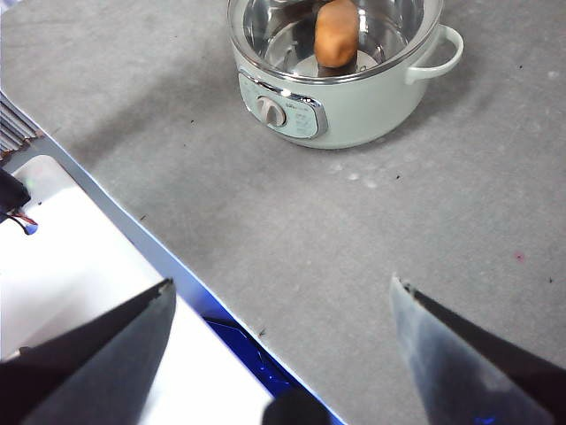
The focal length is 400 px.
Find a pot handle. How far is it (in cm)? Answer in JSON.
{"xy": [416, 73], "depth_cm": 41.1}
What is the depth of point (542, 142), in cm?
48.5
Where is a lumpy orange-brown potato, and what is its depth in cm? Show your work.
Pixel: (337, 28)
Endpoints: (315, 32), (357, 34)
Size in the image = sqrt((357 - 315)**2 + (34 - 32)**2) = 42 px
Actual size ~ 5.1 cm
Distance = focal length * actual size / size in the image = 400 * 5.1 / 42 = 48.6 cm
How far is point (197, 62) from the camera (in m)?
0.621
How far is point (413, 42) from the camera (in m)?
0.411
